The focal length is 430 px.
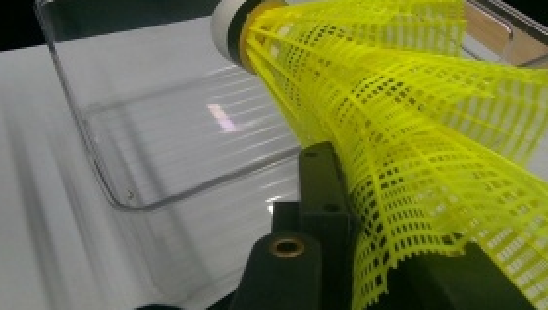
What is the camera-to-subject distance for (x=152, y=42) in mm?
339

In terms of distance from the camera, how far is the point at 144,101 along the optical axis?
292 millimetres

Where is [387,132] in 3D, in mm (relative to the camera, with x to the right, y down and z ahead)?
(24, -5, 89)

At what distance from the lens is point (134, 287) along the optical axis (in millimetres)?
202

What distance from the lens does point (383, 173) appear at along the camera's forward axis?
0.082 m

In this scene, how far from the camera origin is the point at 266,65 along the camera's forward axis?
0.440ft

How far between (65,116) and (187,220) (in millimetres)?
164

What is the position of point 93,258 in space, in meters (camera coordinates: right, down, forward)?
(-0.086, 0.050, 0.211)

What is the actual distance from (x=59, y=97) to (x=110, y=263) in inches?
5.34

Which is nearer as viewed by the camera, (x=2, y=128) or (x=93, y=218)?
(x=93, y=218)

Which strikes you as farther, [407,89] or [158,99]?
[158,99]

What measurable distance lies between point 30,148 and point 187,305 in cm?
13.9

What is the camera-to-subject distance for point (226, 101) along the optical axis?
0.298 m

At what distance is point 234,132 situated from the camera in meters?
0.276

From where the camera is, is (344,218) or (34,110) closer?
(344,218)

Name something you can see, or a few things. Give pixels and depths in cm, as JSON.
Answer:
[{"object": "tray", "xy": [185, 112], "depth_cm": 28.6}]

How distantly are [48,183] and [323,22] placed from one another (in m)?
0.188

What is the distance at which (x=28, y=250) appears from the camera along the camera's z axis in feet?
0.694
